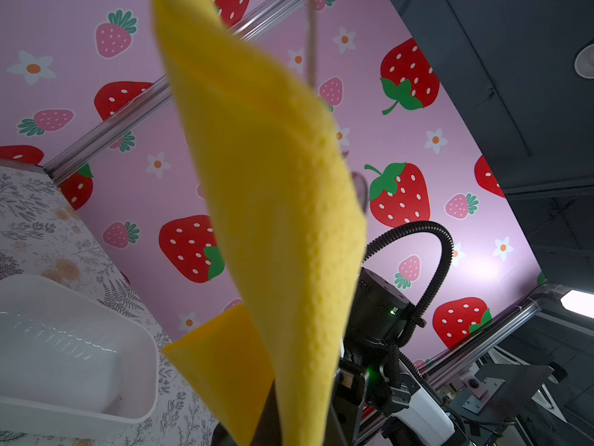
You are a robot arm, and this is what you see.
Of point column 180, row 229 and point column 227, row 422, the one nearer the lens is point column 227, row 422.
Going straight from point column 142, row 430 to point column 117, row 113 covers 63.5 cm.
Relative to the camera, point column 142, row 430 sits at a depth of 40.9 cm.
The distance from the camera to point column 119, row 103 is 60.0 cm.
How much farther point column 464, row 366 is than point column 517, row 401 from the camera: 16.4 cm.
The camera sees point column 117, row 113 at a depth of 61.9 cm.
